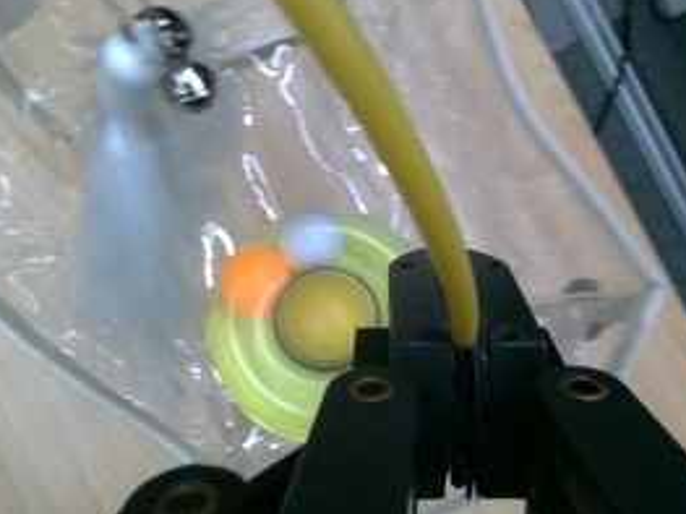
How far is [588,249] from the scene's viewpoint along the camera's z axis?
0.437 m

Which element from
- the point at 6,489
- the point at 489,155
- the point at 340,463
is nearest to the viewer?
the point at 340,463

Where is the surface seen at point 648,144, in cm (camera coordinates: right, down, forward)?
(70.5, -25.9, 124.3)

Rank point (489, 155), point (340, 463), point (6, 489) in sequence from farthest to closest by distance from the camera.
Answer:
point (489, 155), point (6, 489), point (340, 463)

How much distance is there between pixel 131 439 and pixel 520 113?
0.359 m

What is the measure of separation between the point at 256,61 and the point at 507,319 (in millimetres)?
355

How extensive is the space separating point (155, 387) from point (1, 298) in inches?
4.12

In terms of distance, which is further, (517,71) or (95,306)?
(517,71)

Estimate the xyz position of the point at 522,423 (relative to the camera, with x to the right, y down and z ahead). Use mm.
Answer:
(26, 24, 79)

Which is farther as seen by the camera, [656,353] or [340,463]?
[656,353]

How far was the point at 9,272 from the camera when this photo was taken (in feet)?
1.192

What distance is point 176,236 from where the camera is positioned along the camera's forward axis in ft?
1.248

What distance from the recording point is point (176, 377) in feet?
1.226

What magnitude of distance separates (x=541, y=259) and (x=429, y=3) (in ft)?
0.703

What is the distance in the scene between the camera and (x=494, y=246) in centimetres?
42.2

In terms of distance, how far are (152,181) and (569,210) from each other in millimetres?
308

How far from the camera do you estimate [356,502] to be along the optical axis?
55 millimetres

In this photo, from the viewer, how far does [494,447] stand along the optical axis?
0.080 metres

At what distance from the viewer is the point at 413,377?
81 millimetres

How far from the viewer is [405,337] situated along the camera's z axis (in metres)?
0.082

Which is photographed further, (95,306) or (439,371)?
(95,306)

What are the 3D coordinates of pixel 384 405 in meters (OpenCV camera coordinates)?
(0.005, 0.018, 0.070)

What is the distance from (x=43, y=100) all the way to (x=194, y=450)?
0.789ft
